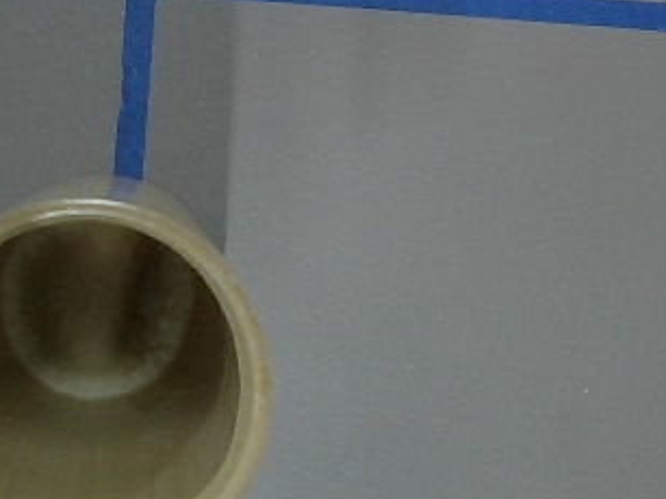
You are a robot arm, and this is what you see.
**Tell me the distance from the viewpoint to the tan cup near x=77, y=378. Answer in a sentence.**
The tan cup near x=77, y=378 sits about 31.7 centimeters away.

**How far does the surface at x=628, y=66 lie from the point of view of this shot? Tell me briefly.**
36.0 centimeters.

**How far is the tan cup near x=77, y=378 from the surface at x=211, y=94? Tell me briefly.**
Looks like 10.3 centimeters.

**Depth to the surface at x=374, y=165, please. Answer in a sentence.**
The camera is 34.7 centimeters from the surface at x=374, y=165.

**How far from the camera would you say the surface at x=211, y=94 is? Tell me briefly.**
About 33.2 centimeters.

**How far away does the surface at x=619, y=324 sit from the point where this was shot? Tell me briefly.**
Approximately 37.1 centimeters.

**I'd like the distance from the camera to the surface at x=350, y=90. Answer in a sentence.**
It's about 34.2 centimeters away.

